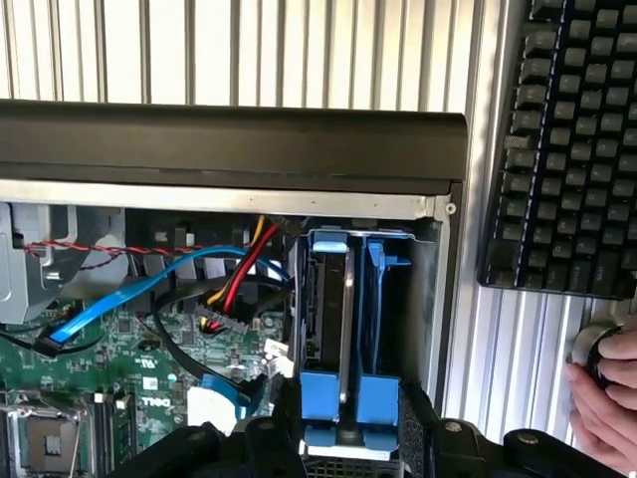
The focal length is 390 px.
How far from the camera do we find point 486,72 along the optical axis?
1.074 ft

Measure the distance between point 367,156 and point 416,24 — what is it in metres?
0.22

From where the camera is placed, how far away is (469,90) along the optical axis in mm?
331

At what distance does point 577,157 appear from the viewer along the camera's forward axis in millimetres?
301

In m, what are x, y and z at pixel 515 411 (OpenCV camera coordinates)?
(0.189, 0.161, 0.371)

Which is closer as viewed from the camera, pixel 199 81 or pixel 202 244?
pixel 202 244

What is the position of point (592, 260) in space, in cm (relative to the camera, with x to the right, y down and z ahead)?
(22.5, 1.4, 31.7)

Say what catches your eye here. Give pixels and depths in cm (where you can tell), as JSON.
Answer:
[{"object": "flat blue SATA cable", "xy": [101, 308]}, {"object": "disk", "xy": [342, 329], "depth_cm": 20.6}, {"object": "black keyboard", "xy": [566, 150], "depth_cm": 30.5}]

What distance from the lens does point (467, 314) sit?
35.8cm

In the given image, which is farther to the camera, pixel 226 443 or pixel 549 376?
pixel 549 376

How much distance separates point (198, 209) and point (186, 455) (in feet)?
0.39

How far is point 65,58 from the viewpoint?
1.131 ft

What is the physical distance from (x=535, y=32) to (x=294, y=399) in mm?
320

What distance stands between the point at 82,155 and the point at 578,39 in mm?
342

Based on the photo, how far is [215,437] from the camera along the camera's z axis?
0.09 metres

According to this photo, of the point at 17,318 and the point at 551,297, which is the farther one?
the point at 551,297

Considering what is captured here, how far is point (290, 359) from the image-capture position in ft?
0.94

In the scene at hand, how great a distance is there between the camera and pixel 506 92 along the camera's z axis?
322 mm
